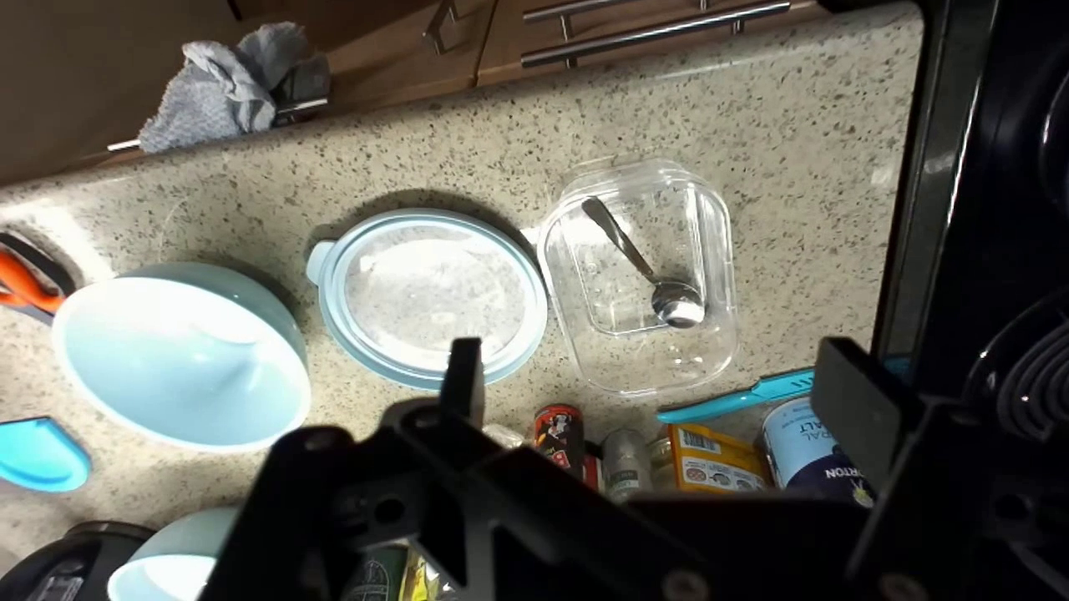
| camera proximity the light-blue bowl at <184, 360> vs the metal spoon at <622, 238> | metal spoon |
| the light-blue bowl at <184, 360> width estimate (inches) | 7 |
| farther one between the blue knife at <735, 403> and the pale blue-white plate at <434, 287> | blue knife |
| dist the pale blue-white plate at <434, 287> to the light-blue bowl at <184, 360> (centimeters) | 22 |
